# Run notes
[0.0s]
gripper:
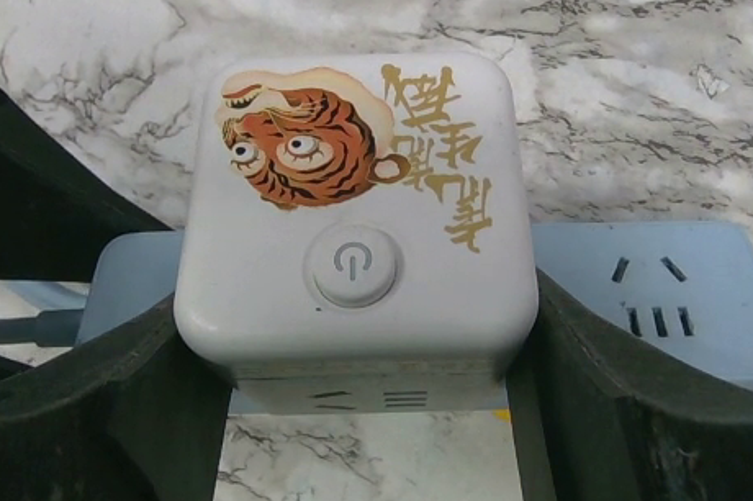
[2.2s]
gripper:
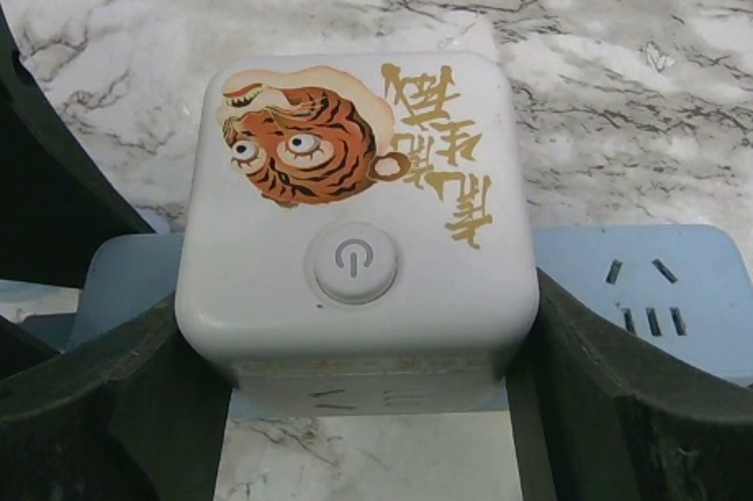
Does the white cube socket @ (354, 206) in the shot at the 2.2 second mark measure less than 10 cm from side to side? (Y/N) Y
